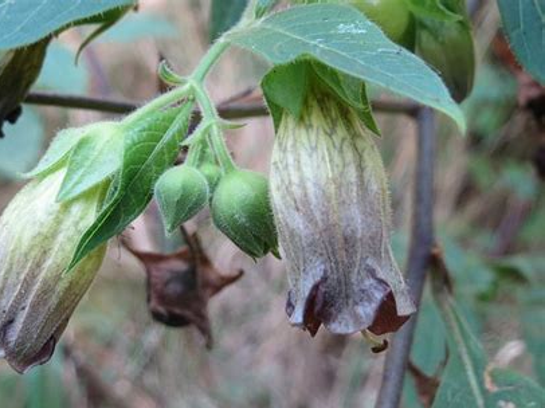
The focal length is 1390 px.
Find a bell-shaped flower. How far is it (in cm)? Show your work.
Position in the image: (31, 275)
Edge pixels: (2, 356), (63, 168)
Span in pixels = √((63 − 2)² + (356 − 168)²) = 198 px
Real span ≈ 2.3 cm
Depth = focal length × real span / span in pixels = 1390 × 2.3 / 198 = 16.1 cm
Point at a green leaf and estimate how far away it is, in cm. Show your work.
Position in the image: (137, 173)
Edge pixels: (69, 269), (185, 104)
Span in pixels = √((185 − 69)² + (269 − 104)²) = 202 px
Real span ≈ 2.3 cm
Depth = focal length × real span / span in pixels = 1390 × 2.3 / 202 = 15.8 cm
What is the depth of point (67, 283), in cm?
16.2
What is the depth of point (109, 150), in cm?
15.9
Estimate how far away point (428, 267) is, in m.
0.205
